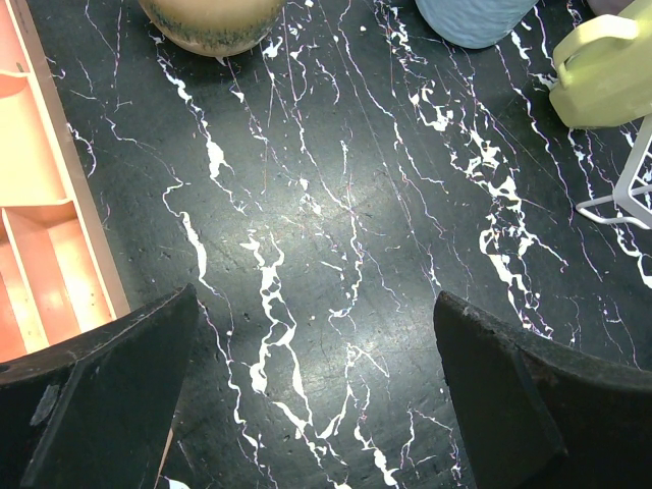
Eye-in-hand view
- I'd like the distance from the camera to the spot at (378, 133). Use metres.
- 0.33 m
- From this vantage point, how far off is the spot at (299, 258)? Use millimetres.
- 299 mm
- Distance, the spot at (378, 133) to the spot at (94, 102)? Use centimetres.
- 21 cm
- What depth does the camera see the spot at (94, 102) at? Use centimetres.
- 28 cm
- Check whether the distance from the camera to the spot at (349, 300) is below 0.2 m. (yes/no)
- No
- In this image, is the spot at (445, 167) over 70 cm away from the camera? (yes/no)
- No
